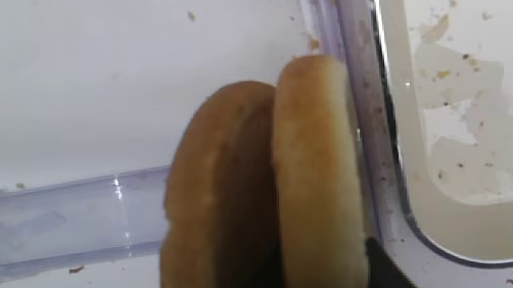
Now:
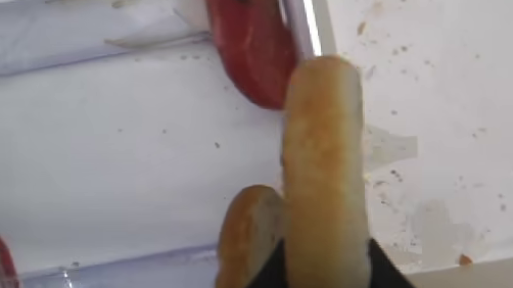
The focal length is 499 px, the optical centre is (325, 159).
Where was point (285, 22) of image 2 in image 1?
out of view
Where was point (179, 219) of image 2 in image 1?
[147, 127]
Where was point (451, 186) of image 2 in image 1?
out of view
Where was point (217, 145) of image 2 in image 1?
[192, 18]
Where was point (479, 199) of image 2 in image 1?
out of view
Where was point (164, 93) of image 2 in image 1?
out of view
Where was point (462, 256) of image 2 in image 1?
out of view
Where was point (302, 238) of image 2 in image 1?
moved
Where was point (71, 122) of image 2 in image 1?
out of view
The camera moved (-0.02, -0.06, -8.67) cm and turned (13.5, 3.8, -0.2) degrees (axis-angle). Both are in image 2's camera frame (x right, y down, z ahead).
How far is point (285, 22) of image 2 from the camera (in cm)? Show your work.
Same point in image 1: out of view, so can't triangulate
Estimated depth ≈ 21.2 cm
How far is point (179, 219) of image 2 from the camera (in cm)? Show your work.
Same point in image 1: (147, 127)
Lens distortion: small
With the camera's turn undone = (147, 127) rotated by (-13.5, -3.8, 0.2) degrees = (106, 246)
Shift in x = 106 - 179 = -73 px
Pixels from centre = 106 - 325 = -219 px
Depth = (focal length × move right - pixels from centre × move ahead) / shift = (499 × (-0.02) - (-219) × (-8.67)) / (-73) = (-9.98 - 1898.73) / (-73) = -1908.71 / (-73) = 26.1 cm
